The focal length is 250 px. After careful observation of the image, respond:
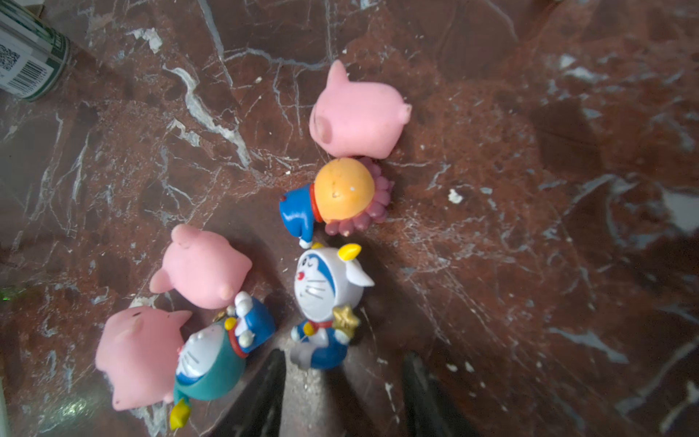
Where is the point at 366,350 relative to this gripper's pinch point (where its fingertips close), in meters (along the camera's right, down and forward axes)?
(0.013, 0.003, 0.013)

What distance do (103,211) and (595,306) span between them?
0.282 m

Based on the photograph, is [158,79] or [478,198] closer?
[478,198]

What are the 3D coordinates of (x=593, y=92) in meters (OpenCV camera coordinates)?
(0.105, -0.050, 0.102)

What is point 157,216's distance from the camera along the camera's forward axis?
6.38 inches

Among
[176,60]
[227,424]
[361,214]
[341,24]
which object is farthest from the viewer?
[176,60]

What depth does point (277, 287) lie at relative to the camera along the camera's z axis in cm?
12.6

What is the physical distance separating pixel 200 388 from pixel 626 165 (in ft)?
0.606

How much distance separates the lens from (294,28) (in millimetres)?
161

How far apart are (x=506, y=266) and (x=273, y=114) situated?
14.3 cm

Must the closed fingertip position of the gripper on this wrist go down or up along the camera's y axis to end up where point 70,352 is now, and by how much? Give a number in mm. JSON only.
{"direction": "down", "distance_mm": 31}

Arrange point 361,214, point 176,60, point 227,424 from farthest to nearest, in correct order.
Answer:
point 176,60, point 361,214, point 227,424

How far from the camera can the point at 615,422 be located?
0.265 ft

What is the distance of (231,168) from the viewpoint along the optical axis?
15.2 centimetres

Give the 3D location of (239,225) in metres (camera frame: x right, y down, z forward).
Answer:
(-0.058, 0.003, 0.141)

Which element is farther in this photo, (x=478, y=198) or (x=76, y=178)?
(x=76, y=178)

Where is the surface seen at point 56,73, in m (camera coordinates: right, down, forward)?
(-0.276, -0.135, 0.240)

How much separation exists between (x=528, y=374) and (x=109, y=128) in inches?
11.95

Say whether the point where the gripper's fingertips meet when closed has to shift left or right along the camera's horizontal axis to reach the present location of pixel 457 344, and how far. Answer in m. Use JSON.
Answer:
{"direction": "right", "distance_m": 0.048}

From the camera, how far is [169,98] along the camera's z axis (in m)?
0.184

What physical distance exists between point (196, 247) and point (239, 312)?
3.7 centimetres

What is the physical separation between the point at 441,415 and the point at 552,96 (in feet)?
0.411

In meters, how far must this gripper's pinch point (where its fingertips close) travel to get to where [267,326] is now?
0.036

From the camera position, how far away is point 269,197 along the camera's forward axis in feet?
0.456

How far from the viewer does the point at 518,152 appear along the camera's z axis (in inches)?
4.17

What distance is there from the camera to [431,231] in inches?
4.33

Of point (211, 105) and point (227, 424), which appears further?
point (211, 105)
